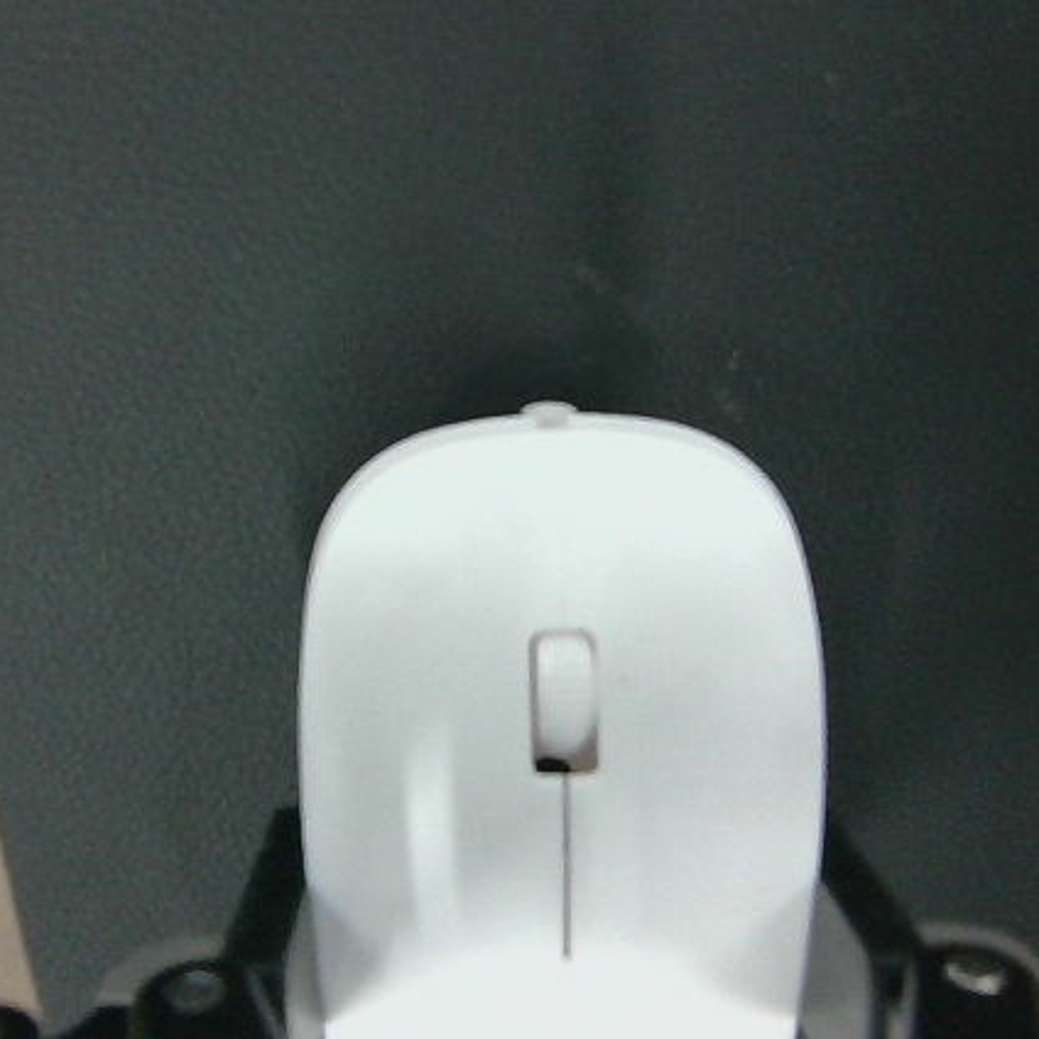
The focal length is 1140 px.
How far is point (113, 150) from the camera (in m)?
0.130
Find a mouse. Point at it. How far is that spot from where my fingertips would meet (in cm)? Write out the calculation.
Where the fingertips would meet: at (547, 861), depth ≈ 16.0 cm
Mouse: at (564, 653), depth ≈ 12.3 cm
Forward = object depth - fingertip depth = 12.3 - 16.0 = -3.7 cm
Right of the fingertips ≈ -0.1 cm
Down from the fingertips ≈ -3.6 cm
Total distance = √(forward² + right² + down²) = √((-3.7)² + (-0.1)² + (-3.6)²) = 5.2 cm
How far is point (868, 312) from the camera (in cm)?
13.8
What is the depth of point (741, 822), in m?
0.128
